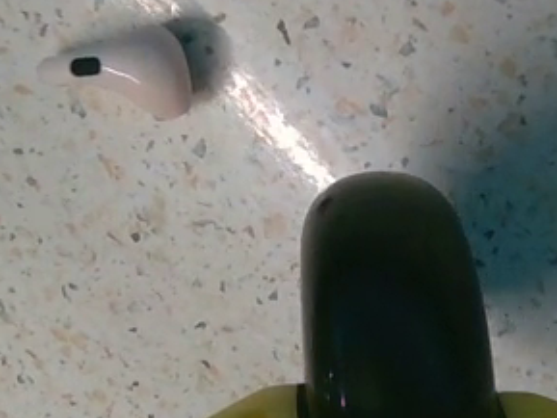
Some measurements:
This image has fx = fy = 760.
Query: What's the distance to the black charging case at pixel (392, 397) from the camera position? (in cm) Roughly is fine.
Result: 7
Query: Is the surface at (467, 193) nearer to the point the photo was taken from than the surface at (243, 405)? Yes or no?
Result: no
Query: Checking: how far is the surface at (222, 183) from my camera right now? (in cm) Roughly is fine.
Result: 14
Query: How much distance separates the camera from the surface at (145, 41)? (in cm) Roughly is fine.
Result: 13
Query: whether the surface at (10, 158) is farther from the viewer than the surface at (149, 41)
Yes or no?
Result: yes
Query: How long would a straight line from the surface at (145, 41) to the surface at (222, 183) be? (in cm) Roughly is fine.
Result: 3
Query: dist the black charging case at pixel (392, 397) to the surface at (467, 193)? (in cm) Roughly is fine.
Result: 6
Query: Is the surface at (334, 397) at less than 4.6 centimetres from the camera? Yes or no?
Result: no
